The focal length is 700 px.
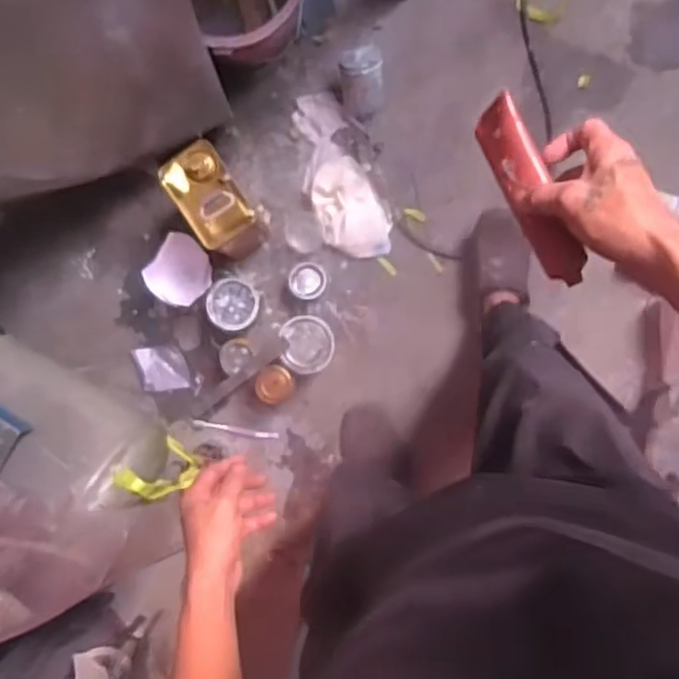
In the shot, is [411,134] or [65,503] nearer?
[65,503]

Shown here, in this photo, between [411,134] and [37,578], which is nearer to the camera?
[37,578]

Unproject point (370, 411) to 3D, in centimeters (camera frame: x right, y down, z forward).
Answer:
(5.7, 14.6, 136.9)

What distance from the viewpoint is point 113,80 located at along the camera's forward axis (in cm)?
103.8

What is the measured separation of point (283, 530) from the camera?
1434 millimetres

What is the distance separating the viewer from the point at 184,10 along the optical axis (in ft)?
3.463

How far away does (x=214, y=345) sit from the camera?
1414 mm

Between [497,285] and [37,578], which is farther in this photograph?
[497,285]

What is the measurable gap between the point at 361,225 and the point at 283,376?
0.332m

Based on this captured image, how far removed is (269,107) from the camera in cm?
140.4

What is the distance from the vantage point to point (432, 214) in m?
1.389

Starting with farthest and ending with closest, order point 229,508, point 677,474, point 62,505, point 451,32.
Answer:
point 451,32 → point 677,474 → point 62,505 → point 229,508

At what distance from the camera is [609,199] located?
0.504 meters

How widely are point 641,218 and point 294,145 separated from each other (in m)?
1.011

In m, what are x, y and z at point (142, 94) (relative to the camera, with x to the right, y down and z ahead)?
(-0.317, -0.385, 1.109)

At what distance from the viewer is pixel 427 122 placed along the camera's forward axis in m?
1.369

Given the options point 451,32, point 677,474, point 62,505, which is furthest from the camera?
point 451,32

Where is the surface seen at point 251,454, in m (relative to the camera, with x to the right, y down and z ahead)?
(-0.188, 0.243, 1.433)

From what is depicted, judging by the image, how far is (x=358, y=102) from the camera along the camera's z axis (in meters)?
1.319

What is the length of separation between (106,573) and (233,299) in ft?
1.746

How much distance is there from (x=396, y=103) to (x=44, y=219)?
2.371ft

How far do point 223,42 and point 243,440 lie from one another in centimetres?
74.7

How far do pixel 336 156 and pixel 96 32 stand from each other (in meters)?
0.515
